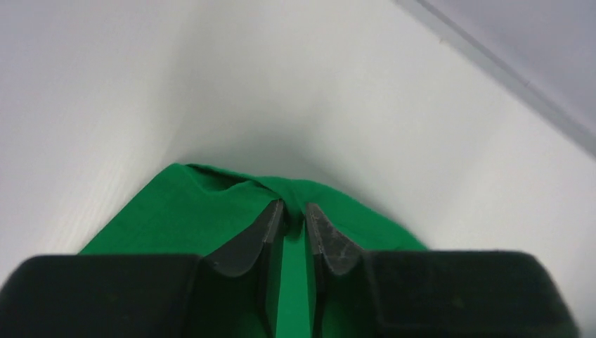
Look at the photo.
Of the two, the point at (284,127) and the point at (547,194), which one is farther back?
point at (547,194)
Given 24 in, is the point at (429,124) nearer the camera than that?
Yes
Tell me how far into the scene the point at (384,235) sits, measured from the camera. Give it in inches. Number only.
9.9
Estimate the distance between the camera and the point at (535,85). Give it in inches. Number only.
10.4
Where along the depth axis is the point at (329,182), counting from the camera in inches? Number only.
9.5
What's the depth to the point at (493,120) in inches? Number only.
10.4
